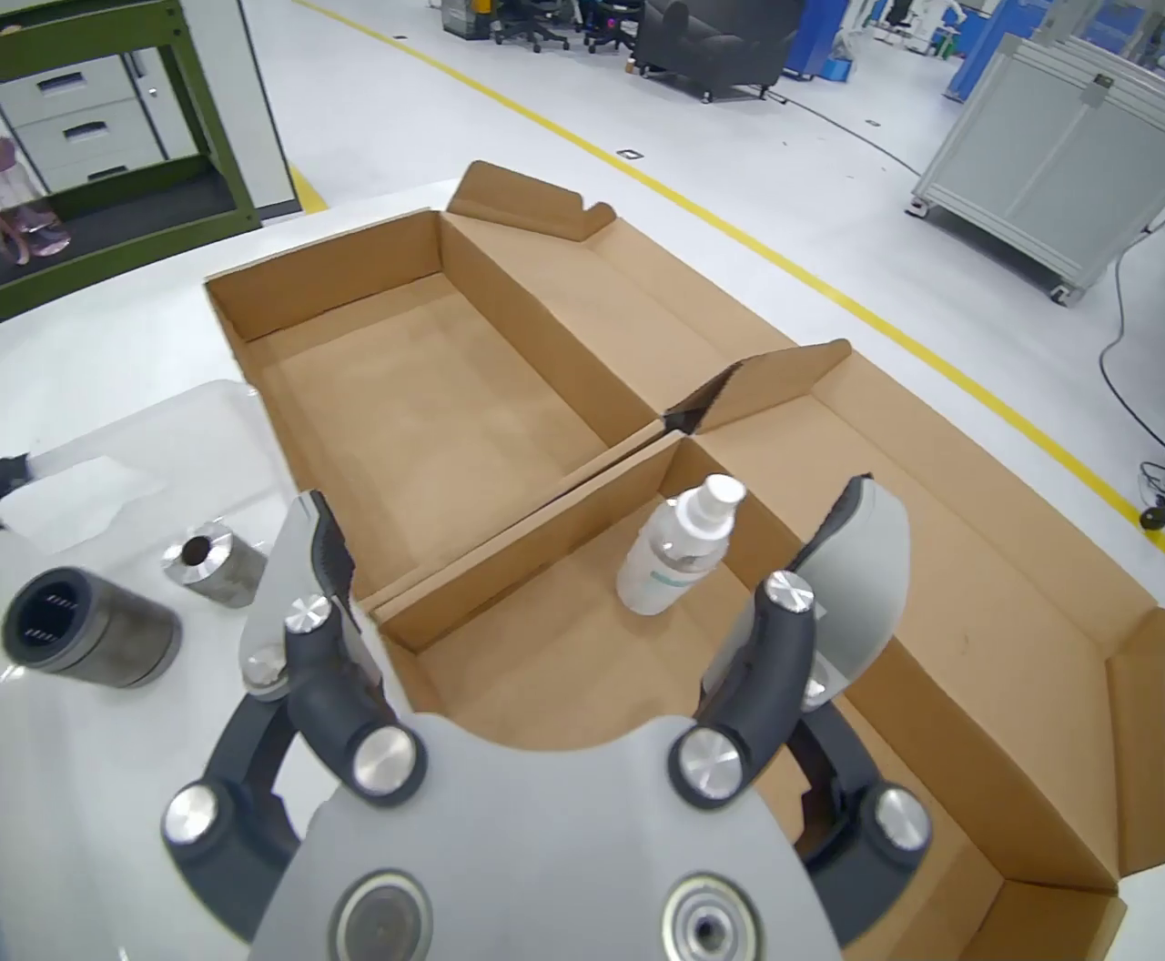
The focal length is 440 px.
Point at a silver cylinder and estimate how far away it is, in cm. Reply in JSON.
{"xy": [212, 561], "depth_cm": 23.6}
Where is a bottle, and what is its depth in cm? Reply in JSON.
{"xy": [681, 541], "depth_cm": 20.0}
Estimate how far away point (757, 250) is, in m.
1.778
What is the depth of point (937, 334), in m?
1.595
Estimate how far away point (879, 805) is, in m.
0.064
